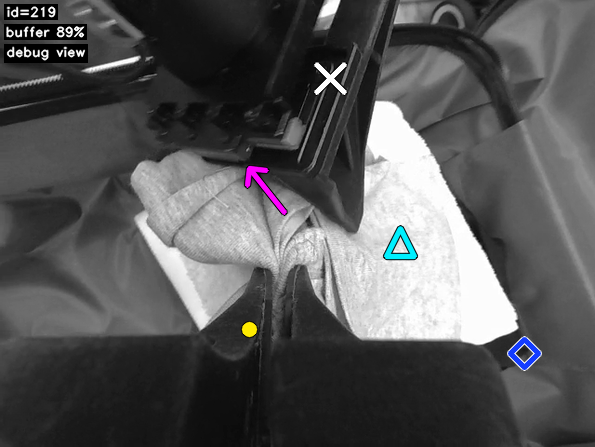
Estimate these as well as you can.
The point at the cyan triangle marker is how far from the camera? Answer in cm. approx. 19.7 centimetres
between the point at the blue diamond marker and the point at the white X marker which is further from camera the point at the blue diamond marker
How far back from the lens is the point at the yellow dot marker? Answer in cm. approx. 8.4 centimetres
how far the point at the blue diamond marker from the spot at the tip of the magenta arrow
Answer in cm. approx. 29.4 centimetres
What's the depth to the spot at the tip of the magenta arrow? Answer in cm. approx. 13.6 centimetres
